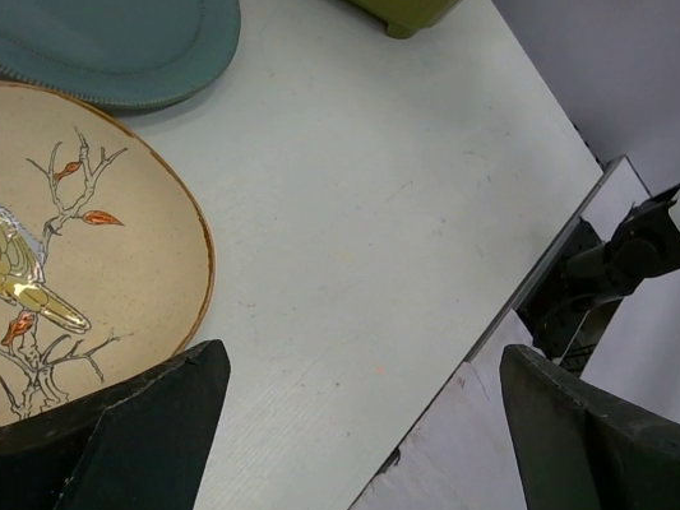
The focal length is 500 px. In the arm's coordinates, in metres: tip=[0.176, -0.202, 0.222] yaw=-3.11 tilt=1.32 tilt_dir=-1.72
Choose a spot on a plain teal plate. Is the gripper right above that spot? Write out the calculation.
Plain teal plate: pixel (118, 47)
Going straight down, the gripper lands at: (183, 427)
Gap right in the image ≈ -0.085 m
Gap up in the image ≈ 0.246 m
Image right, in the arm's axes = (cos(yaw), sin(yaw)) = (cos(-3.11), sin(-3.11)) = (-1.000, -0.032)
Image up, in the arm's axes = (-sin(yaw), cos(yaw)) = (0.032, -1.000)
Move = gap right * image right + gap up * image up = -0.085 * (-1.000, -0.032) + 0.246 * (0.032, -1.000) = (0.093, -0.243) m
New position = tip + move = (0.176, -0.202) + (0.093, -0.243) = (0.269, -0.445) m
Length of the move = sqrt(0.093^2 + (-0.243)^2) = 0.260 m
Lined up (within 0.02 m)? 0.260 >= 0.02, so no
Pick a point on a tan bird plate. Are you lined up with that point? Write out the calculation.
Tan bird plate: pixel (98, 247)
Going straight down, the gripper lands at: (183, 427)
Gap right in the image ≈ -0.068 m
Gap up in the image ≈ 0.099 m
Image right, in the arm's axes = (cos(yaw), sin(yaw)) = (cos(-3.11), sin(-3.11)) = (-1.000, -0.032)
Image up, in the arm's axes = (-sin(yaw), cos(yaw)) = (0.032, -1.000)
Move = gap right * image right + gap up * image up = -0.068 * (-1.000, -0.032) + 0.099 * (0.032, -1.000) = (0.071, -0.097) m
New position = tip + move = (0.176, -0.202) + (0.071, -0.097) = (0.247, -0.299) m
Length of the move = sqrt(0.071^2 + (-0.097)^2) = 0.120 m
Lined up (within 0.02 m)? 0.120 >= 0.02, so no
